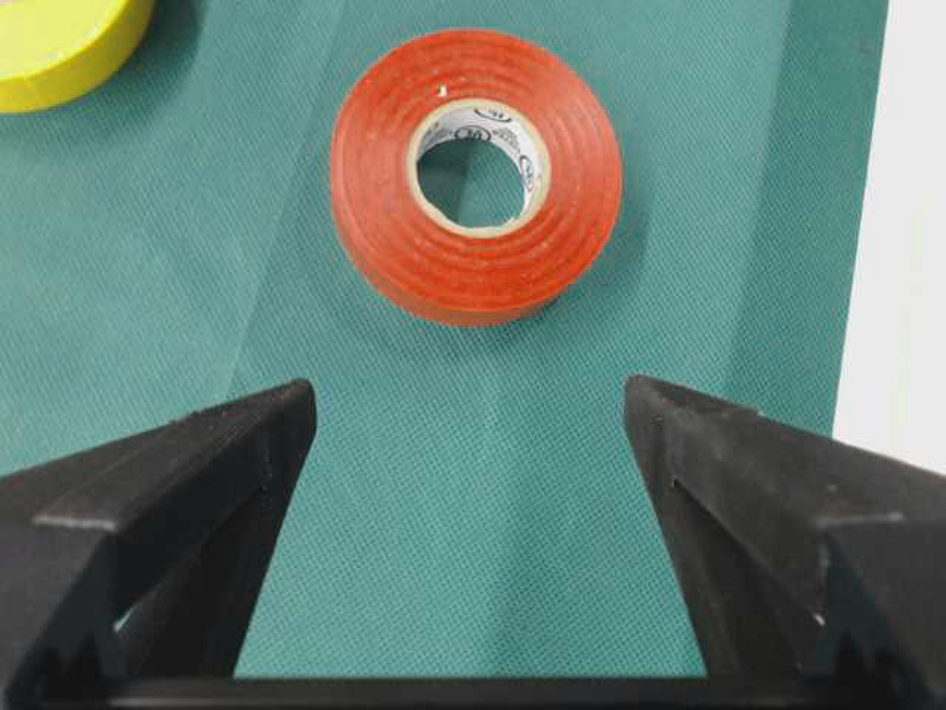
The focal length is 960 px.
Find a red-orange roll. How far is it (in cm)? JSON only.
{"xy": [451, 85], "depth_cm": 24.2}
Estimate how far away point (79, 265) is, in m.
0.239
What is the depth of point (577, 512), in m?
0.246
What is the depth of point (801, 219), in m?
0.269
